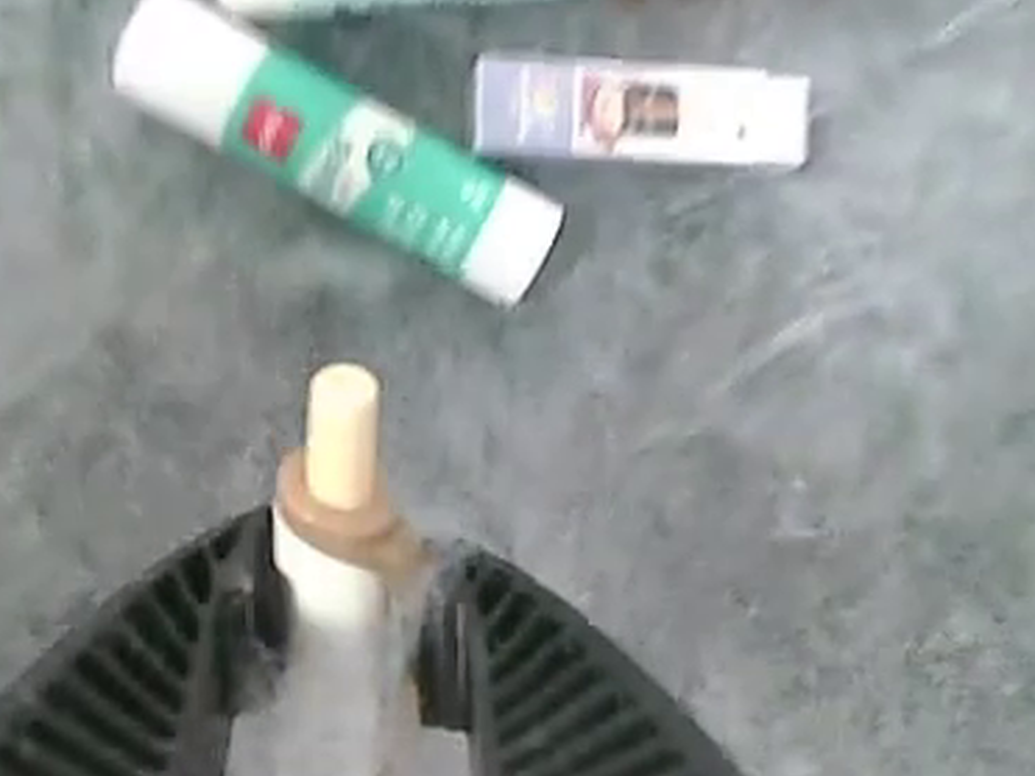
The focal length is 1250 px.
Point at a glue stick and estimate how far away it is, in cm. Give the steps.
Location: (191, 65)
Opposite edges: (123, 29), (542, 262)
Apparent size = √((542 − 123)² + (262 − 29)²) = 479 px
True size ≈ 8.3 cm
Distance = focal length × true size / apparent size = 1250 × 8.3 / 479 = 21.7 cm
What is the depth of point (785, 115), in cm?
22.7
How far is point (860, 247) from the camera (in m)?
0.240
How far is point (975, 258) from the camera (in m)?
0.242
